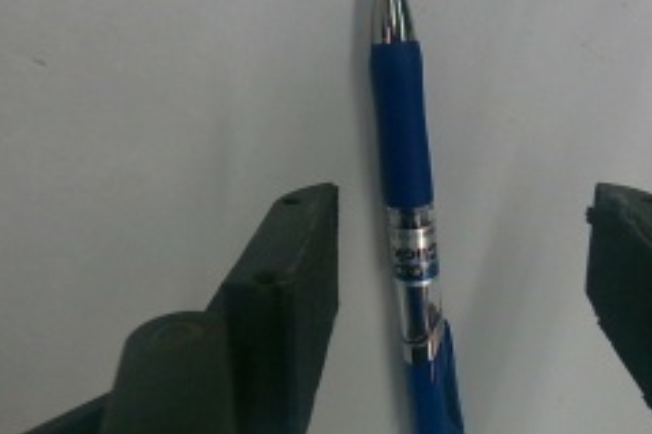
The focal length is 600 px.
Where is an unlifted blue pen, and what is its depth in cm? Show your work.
Position in the image: (410, 219)
Opposite edges: (390, 240), (436, 234)
Size in the image = √((436 − 390)² + (240 − 234)²) = 46 px
Physical size ≈ 1.1 cm
Distance from the camera = focal length × physical size / size in the image = 600 × 1.1 / 46 = 14.3 cm
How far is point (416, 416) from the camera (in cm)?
16.0
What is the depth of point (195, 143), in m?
0.127
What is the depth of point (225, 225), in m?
0.134
